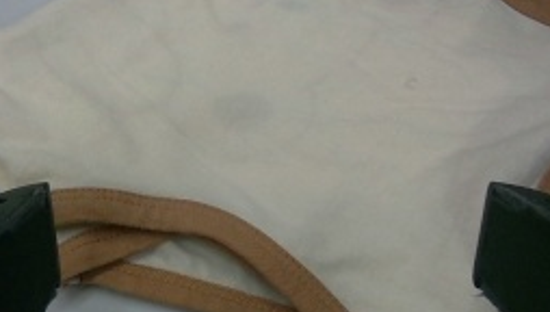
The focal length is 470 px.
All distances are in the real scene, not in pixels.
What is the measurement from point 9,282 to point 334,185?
0.125 meters

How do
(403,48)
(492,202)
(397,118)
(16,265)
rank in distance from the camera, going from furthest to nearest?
1. (403,48)
2. (397,118)
3. (492,202)
4. (16,265)

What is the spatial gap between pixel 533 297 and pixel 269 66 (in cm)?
14.9

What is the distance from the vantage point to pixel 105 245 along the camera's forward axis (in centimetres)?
14.3

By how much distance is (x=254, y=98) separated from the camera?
0.198 meters

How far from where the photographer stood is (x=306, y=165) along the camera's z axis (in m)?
0.181

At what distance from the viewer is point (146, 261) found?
0.489 feet

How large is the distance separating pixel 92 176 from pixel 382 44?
0.472 feet

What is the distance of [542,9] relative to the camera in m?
0.254

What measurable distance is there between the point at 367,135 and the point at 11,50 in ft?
0.486

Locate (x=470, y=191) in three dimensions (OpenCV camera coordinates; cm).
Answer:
(7.3, 1.4, 18.4)

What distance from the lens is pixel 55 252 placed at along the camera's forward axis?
0.088 meters

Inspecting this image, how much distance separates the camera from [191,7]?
0.226 metres

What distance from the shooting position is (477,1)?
256mm

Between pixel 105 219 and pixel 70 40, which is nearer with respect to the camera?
pixel 105 219

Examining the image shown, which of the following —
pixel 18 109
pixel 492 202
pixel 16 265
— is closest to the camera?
pixel 16 265

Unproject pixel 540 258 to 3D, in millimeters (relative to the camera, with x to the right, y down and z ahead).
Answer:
(44, 17, 82)

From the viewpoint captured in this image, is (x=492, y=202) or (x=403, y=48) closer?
(x=492, y=202)

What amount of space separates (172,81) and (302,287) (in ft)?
0.338

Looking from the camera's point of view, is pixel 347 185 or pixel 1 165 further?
pixel 347 185

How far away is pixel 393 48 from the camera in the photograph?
22.4 cm

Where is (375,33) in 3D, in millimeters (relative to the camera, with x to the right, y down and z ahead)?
(47, -58, 229)

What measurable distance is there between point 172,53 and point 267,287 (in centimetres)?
11.3
